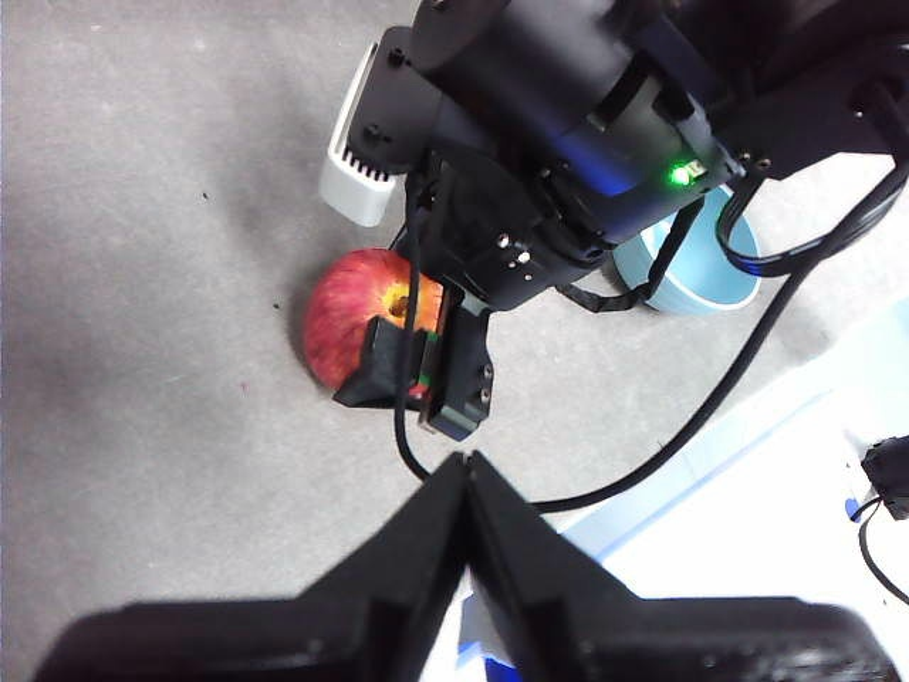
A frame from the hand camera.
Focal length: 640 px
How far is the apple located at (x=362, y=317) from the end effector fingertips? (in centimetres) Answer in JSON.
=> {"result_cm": 20.9}
